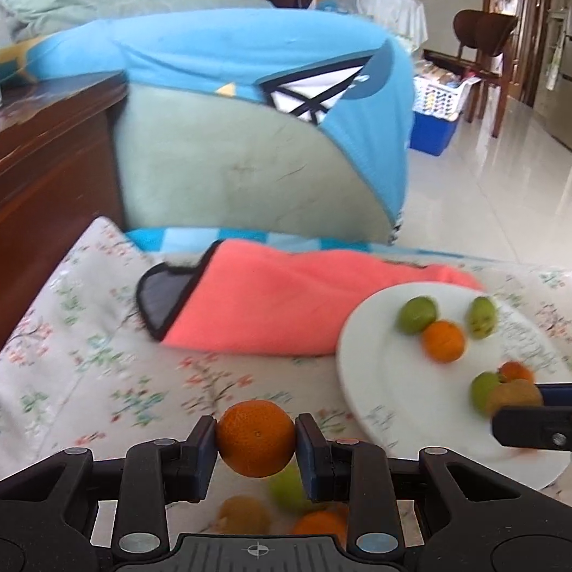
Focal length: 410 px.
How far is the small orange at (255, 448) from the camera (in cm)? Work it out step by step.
True size ≈ 2.8 cm
Edges: (255, 400), (255, 477)
Apparent size = 477 - 400 = 77 px
Distance = focal length × true size / apparent size = 410 × 2.8 / 77 = 14.9 cm
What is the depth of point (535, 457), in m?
0.223
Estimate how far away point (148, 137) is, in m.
0.398
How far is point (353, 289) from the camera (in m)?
0.332
